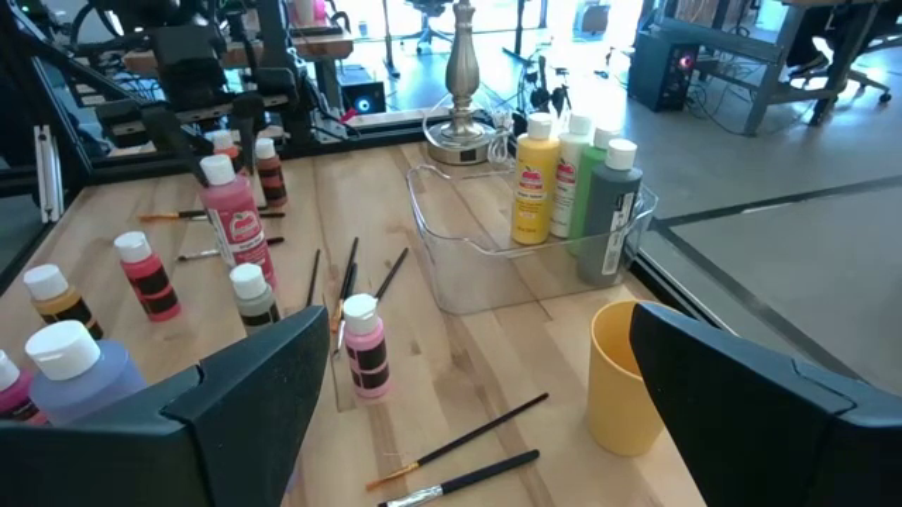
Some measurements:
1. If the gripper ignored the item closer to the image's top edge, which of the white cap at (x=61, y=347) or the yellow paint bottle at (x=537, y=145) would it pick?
the white cap
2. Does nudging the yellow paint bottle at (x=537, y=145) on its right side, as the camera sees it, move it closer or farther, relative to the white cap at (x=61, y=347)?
closer
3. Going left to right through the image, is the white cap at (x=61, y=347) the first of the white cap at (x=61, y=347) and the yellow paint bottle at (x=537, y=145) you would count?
yes
